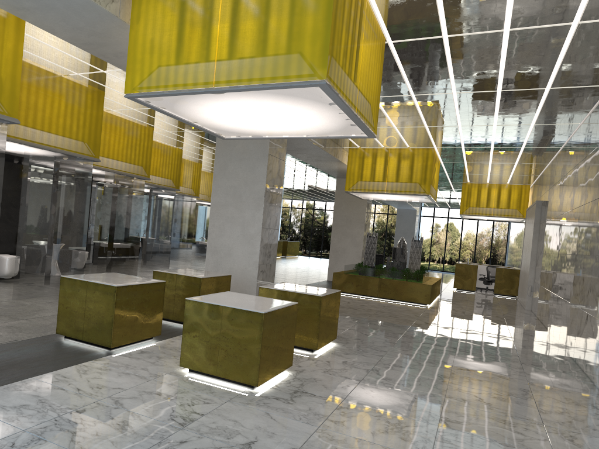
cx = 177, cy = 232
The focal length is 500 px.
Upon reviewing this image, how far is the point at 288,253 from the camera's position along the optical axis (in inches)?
1885

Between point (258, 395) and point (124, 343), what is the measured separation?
269 centimetres

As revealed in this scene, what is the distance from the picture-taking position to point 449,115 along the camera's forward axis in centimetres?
1367

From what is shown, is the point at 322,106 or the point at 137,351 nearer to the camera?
the point at 322,106

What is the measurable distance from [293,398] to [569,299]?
32.7 feet

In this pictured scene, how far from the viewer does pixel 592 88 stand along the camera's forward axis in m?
10.5

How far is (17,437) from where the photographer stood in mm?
5010

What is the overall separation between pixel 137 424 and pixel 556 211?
55.8 feet

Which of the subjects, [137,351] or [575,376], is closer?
[137,351]

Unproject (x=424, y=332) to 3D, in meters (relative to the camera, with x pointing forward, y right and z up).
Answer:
(13.08, 6.44, -2.64)

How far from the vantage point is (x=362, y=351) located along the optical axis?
10236 mm

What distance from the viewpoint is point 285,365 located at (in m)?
7.96

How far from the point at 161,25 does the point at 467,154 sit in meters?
16.3

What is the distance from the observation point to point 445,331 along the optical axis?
13662 millimetres

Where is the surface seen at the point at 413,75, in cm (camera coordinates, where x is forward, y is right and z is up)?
(1068, 504, 336)

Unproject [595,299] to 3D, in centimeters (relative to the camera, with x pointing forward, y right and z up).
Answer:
(987, 824, -132)

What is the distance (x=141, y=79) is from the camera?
7447 millimetres

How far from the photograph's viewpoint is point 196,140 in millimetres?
21359

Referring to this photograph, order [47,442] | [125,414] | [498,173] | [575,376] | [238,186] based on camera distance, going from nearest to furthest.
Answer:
[47,442] < [125,414] < [575,376] < [238,186] < [498,173]

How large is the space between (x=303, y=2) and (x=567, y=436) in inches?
255

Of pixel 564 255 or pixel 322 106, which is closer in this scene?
pixel 322 106

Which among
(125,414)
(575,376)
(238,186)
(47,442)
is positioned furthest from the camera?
(238,186)

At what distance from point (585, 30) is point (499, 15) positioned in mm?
1541
